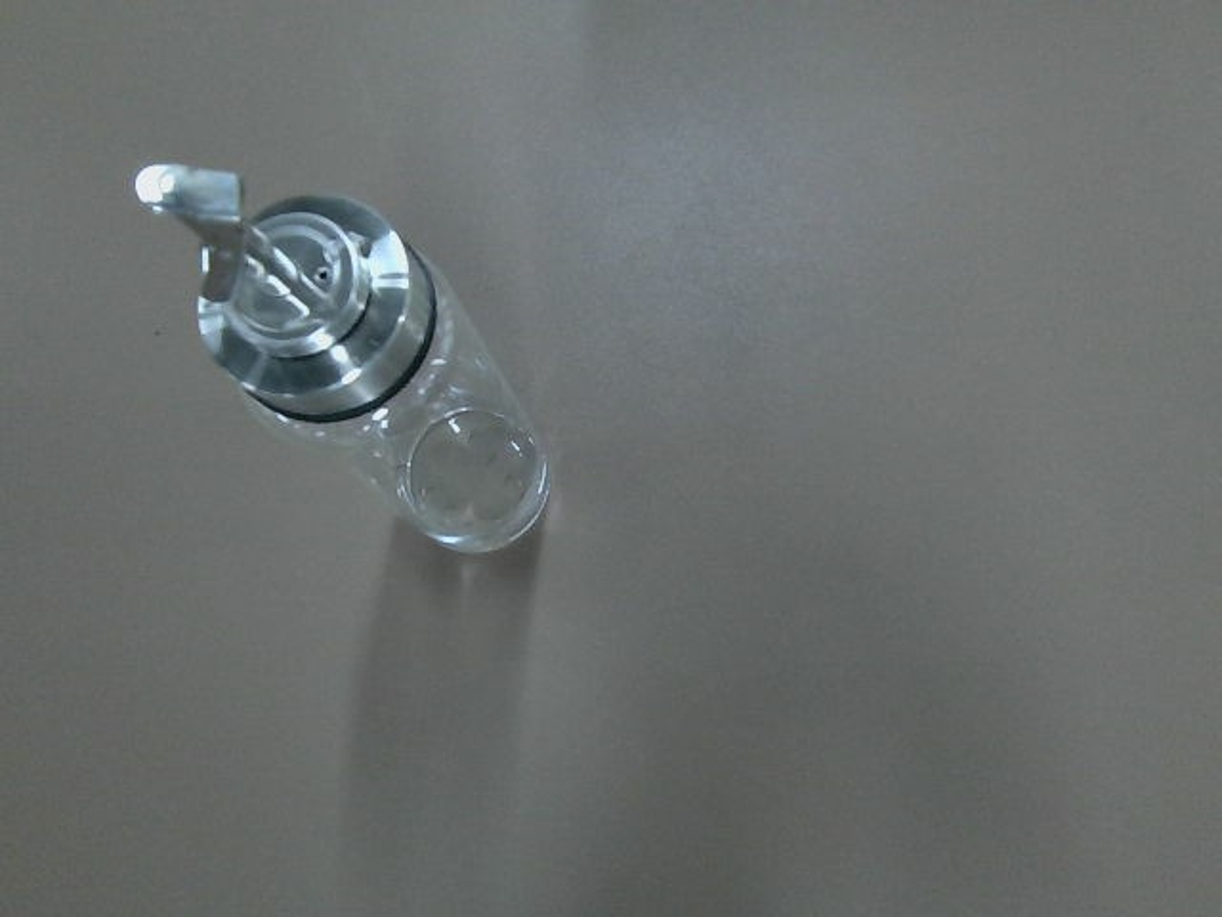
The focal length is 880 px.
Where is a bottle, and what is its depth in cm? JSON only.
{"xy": [346, 335], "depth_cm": 19.6}
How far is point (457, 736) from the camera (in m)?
0.331
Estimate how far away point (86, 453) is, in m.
0.374
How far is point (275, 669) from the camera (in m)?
0.343
